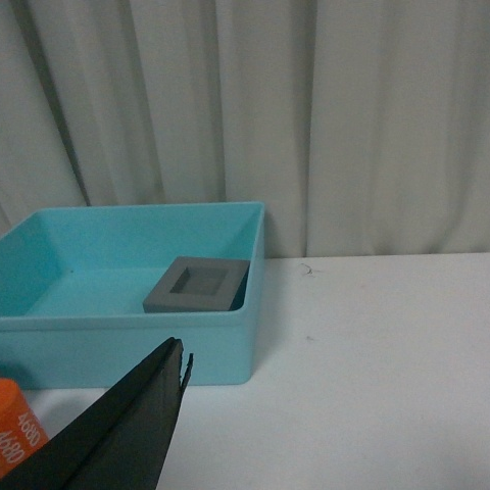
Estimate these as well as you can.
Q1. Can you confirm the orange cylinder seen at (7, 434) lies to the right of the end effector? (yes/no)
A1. No.

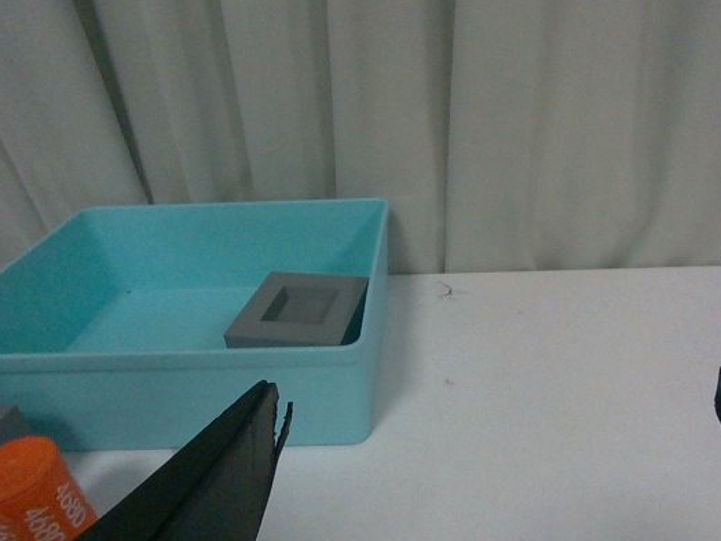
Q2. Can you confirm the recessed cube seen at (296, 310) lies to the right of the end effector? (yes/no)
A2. No.

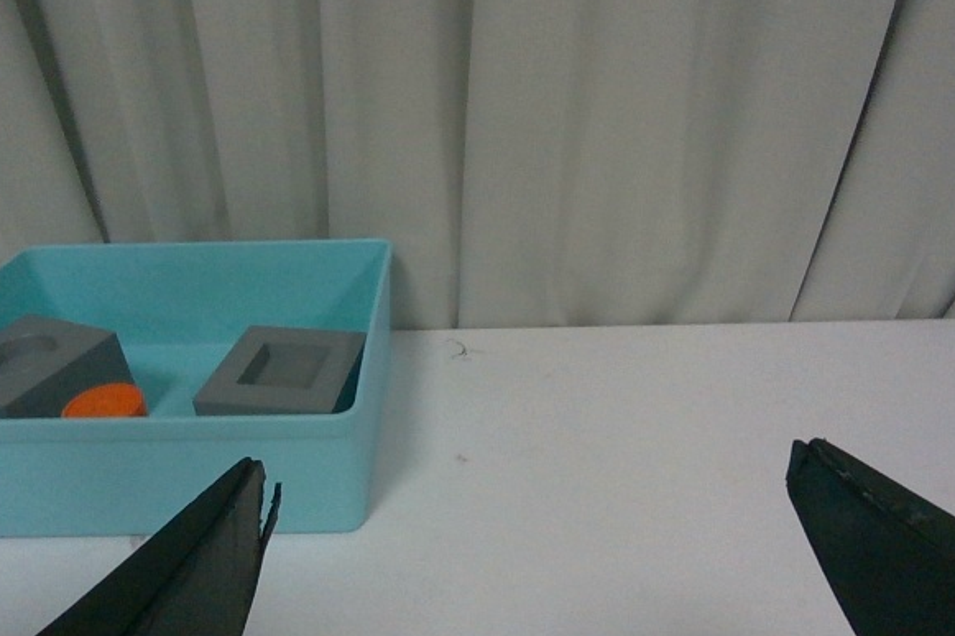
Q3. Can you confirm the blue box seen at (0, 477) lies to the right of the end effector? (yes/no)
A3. No.

